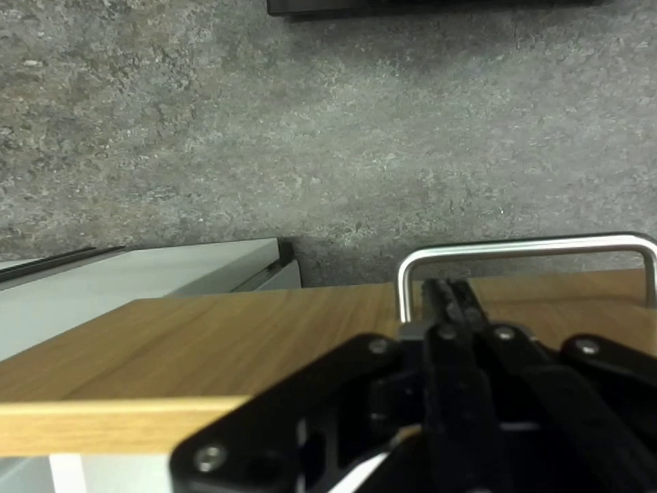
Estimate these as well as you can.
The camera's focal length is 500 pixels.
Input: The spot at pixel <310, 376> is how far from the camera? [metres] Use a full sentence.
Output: The spot at pixel <310, 376> lies at roughly 0.110 m from the camera.
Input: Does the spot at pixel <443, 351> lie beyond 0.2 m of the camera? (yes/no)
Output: No
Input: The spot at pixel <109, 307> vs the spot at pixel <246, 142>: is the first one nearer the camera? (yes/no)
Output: Yes
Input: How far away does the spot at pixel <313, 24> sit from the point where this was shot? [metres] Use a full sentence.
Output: Measured from the camera, the spot at pixel <313, 24> is 0.960 m away.
